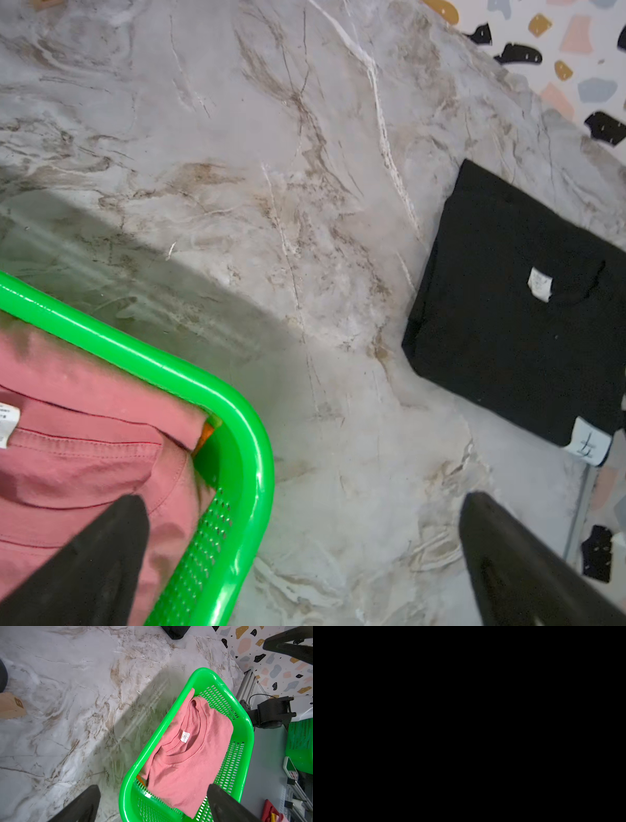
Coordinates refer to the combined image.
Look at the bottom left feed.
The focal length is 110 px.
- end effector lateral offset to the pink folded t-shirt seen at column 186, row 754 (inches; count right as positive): 3
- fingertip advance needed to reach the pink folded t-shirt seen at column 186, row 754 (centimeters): 14
